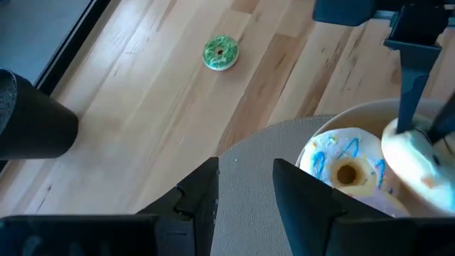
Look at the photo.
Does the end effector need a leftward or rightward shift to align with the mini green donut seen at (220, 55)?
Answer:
Left.
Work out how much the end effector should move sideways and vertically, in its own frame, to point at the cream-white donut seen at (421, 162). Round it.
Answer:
0.12 meters right, 0.02 meters down.
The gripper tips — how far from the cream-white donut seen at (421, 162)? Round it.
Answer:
0.13 meters.
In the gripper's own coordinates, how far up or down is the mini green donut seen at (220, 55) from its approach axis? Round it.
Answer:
0.04 meters up.
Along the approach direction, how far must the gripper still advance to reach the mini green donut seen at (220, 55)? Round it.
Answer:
0.21 meters.
